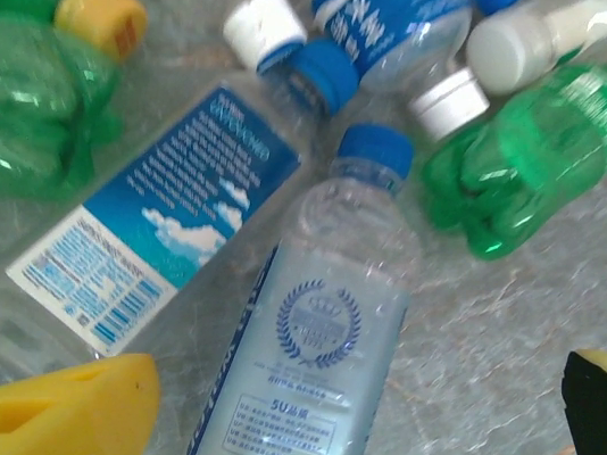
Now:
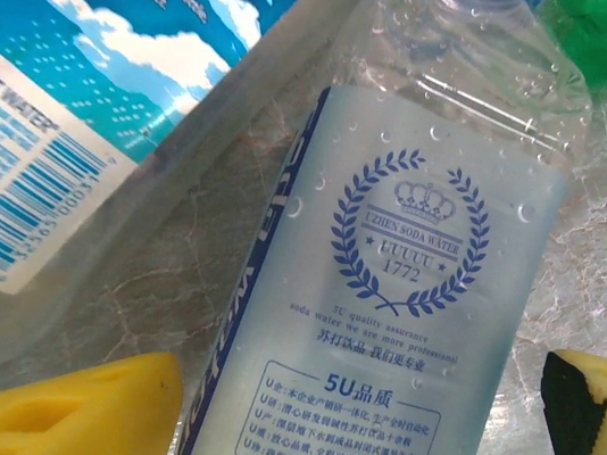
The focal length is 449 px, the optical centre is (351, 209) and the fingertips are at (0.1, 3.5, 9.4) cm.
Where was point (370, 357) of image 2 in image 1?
[295, 391]
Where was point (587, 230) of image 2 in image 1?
[462, 321]
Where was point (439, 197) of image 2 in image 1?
[333, 303]
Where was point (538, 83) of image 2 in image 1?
[388, 241]
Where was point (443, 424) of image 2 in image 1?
[338, 430]
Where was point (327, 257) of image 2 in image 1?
[274, 337]
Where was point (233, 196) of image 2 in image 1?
[221, 303]
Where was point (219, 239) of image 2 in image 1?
[211, 330]
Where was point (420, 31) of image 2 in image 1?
[325, 217]
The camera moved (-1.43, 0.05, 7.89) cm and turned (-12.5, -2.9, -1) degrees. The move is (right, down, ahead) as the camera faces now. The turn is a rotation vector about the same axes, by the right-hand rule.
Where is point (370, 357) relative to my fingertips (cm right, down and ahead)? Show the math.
Same point in image 1: (295, 391)
Lens distortion: small
With the camera's turn undone = (295, 391) rotated by (12.5, 2.9, 1) degrees = (319, 283)
Parallax in y = 283 - 357 = -74 px
Pixels from centre = 283 - 209 = 74 px
Depth = (focal length * move down - pixels from centre * move ahead) / parallax = (449 * 0.05 - 74 * 7.89) / (-74) = (22.45 - 583.86) / (-74) = -561.41 / (-74) = 7.6 cm
Right of the camera = (x - centre x) * depth / focal length = (370 - 351) * 7.6 / 449 = 0.3 cm
Down from the camera = (y - centre y) * depth / focal length = (357 - 209) * 7.6 / 449 = 2.5 cm
Offset = (right, down, depth) - fingertips = (0.3, 2.5, 7.6) - (0.1, 3.5, 9.4) = (0.2, -1.0, -1.8) cm
Would the fingertips close on that exact spot? maybe
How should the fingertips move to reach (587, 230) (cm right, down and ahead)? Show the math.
Same point in image 1: (462, 321)
Lens distortion: small
With the camera's turn undone = (462, 321) rotated by (12.5, 2.9, 1) degrees = (482, 224)
Parallax in x = 482 - 587 = -105 px
Pixels from centre = 482 - 351 = 131 px
Depth = (focal length * move right - pixels from centre * move ahead) / parallax = (449 * (-1.43) - 131 * 7.89) / (-105) = (-642.07 - 1033.59) / (-105) = -1675.66 / (-105) = 16.0 cm
Right of the camera = (x - centre x) * depth / focal length = (587 - 351) * 16.0 / 449 = 8.4 cm
Down from the camera = (y - centre y) * depth / focal length = (230 - 209) * 16.0 / 449 = 0.7 cm
Offset = (right, down, depth) - fingertips = (8.4, 0.7, 16.0) - (0.1, 3.5, 9.4) = (8.3, -2.8, 6.6) cm
Would the fingertips close on that exact spot? no
